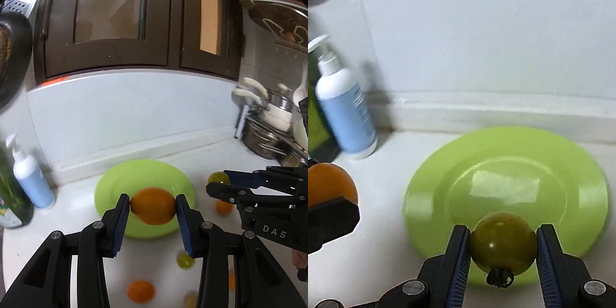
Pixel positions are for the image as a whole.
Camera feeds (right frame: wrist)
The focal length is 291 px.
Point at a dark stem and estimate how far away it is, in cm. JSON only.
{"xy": [499, 278], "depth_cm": 10.8}
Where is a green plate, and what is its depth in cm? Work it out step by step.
Location: (546, 180)
Edge pixels: (406, 192), (609, 191)
Apparent size = √((609 − 406)² + (192 − 191)²) = 203 px
Actual size ≈ 22.6 cm
Distance from the camera = focal length × actual size ÷ apparent size = 291 × 22.6 ÷ 203 = 32.4 cm
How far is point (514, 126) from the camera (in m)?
0.392
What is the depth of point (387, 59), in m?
0.385
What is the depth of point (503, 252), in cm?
10.9
